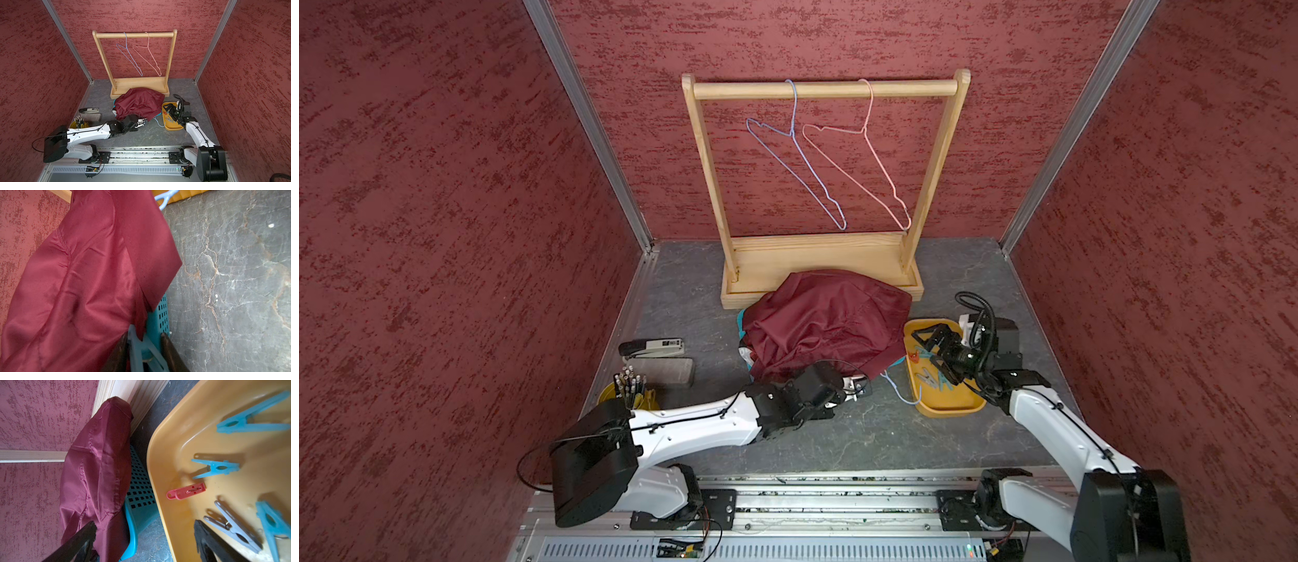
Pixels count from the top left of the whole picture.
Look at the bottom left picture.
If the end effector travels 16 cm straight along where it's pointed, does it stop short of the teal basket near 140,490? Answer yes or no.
no
